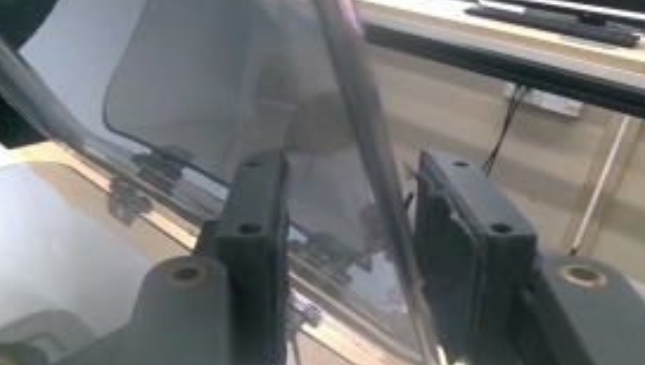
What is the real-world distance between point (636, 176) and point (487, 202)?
4.226 feet

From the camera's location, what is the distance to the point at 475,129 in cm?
132.1

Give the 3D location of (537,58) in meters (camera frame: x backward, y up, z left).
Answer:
(-0.936, 0.227, -0.389)

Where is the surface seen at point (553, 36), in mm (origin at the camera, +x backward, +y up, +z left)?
(-1240, 352, -557)

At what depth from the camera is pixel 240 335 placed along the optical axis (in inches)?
3.01

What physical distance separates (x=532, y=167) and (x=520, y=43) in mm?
300

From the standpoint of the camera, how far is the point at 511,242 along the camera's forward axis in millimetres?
73

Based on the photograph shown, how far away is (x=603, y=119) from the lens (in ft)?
3.808

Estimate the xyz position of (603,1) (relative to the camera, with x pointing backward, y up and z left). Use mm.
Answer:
(-1383, 490, -757)

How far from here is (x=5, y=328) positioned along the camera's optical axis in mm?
291

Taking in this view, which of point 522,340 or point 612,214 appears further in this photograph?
point 612,214

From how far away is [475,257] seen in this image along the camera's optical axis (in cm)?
7.5

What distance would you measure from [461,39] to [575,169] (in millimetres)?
461

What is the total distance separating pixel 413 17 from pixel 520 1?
1.385 ft

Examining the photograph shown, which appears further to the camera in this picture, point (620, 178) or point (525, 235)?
point (620, 178)

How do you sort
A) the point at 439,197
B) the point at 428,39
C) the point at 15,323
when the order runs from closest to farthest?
the point at 439,197, the point at 15,323, the point at 428,39

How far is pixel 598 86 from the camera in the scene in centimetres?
82.1

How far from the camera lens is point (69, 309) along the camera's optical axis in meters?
0.309

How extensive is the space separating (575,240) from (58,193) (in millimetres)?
1276

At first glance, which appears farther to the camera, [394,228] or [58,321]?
[58,321]

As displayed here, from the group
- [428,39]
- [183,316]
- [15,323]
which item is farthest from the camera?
[428,39]

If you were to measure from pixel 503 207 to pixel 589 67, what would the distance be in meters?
0.959

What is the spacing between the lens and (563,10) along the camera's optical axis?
1.450 m
